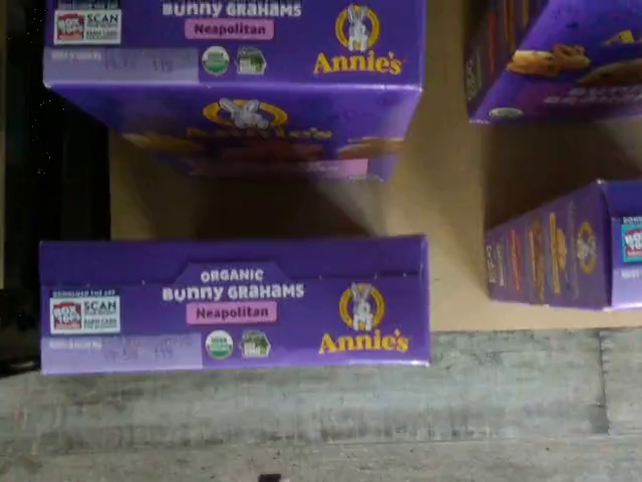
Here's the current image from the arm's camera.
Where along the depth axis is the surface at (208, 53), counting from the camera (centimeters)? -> 21.5 centimeters.
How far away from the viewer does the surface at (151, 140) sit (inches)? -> 11.6 inches.
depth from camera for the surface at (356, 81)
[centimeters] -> 21.4 centimeters.
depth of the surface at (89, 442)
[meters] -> 0.484 meters.
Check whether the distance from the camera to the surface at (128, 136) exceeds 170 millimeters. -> Yes.
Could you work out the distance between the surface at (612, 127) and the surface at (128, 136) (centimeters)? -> 30.8 centimeters.
